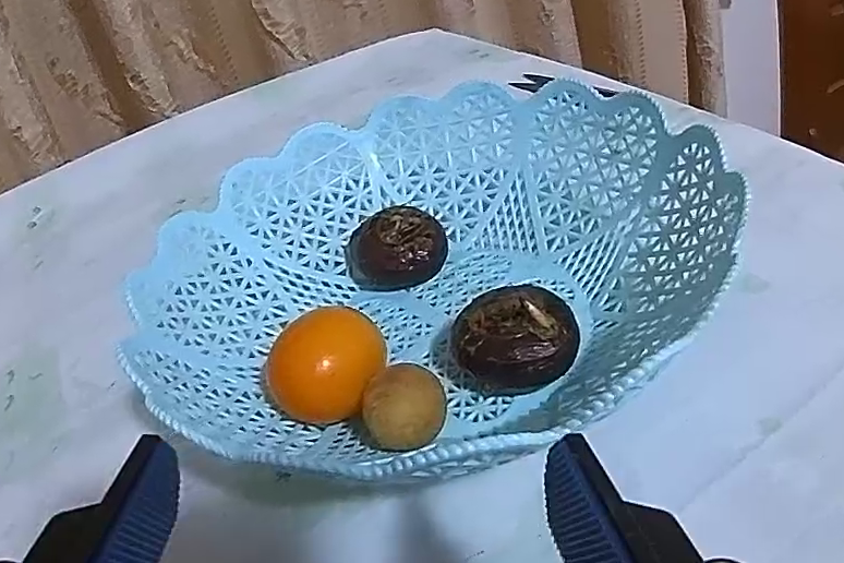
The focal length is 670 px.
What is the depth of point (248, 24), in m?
0.714
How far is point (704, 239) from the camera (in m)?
0.194
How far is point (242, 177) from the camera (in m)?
0.292
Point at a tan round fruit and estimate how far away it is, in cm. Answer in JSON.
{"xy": [404, 405], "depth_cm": 19.5}
